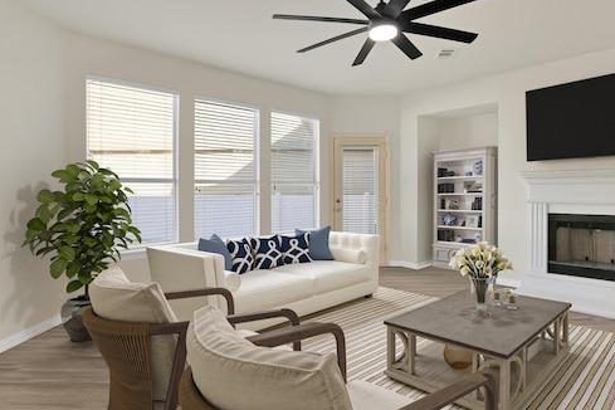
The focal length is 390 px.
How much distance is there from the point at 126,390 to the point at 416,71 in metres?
4.65

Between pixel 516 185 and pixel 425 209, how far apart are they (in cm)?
170

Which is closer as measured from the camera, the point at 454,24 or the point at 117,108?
the point at 454,24

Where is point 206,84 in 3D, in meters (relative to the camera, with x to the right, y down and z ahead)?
(-1.24, -1.51, 4.99)

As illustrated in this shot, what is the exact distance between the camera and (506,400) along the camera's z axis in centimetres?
205

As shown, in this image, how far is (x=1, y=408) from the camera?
2457 millimetres

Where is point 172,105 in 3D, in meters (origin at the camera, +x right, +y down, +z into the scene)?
(-1.59, -1.20, 4.81)

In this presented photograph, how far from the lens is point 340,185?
6349mm

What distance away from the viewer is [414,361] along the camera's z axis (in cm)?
257

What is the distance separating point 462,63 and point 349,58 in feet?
4.62

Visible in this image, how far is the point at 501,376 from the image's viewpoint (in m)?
2.06

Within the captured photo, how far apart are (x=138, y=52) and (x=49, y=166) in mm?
1548

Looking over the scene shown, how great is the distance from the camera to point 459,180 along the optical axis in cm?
615

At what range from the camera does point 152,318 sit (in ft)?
5.23

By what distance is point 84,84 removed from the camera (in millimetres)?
4128

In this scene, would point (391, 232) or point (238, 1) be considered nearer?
point (238, 1)

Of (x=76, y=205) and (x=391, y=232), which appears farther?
(x=391, y=232)

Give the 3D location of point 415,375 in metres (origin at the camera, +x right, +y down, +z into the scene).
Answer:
(0.72, 1.11, 2.51)

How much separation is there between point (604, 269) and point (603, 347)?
1.37 meters

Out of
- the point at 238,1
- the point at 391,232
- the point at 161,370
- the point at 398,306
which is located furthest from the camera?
the point at 391,232

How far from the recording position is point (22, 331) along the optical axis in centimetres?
356

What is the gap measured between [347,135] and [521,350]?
15.3 ft

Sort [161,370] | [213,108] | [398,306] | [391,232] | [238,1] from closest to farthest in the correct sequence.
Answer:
[161,370] < [238,1] < [398,306] < [213,108] < [391,232]
